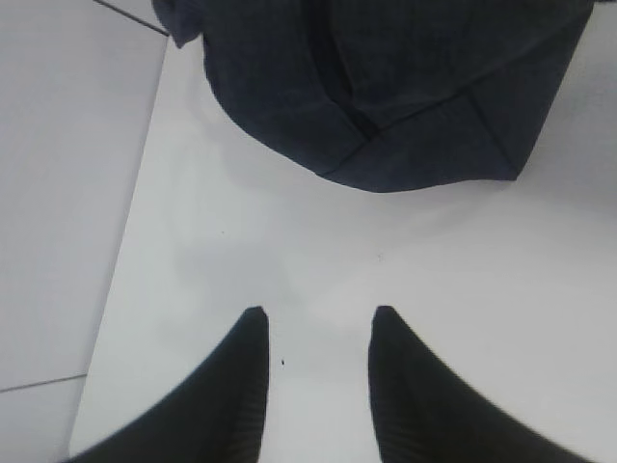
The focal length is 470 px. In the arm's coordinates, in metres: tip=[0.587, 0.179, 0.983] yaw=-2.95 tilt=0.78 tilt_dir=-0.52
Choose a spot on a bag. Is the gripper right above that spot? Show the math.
Bag: at (386, 87)
Spot straight below the gripper: (518, 302)
Offset right in the image ≈ -0.004 m
Offset up in the image ≈ 0.082 m
Image right, in the arm's axes = (cos(yaw), sin(yaw)) = (cos(-2.95), sin(-2.95)) = (-0.982, -0.190)
Image up, in the arm's axes = (-sin(yaw), cos(yaw)) = (0.190, -0.982)
Move = offset right × image right + offset up × image up = -0.004 × (-0.982, -0.190) + 0.082 × (0.190, -0.982) = (0.020, -0.080) m
New position = tip + move = (0.587, 0.179) + (0.020, -0.080) = (0.607, 0.099) m
Distance to move = √(0.020² + (-0.080)²) = 0.082 m
Lined up (within 0.02 m)? 0.082 ≥ 0.02, so no
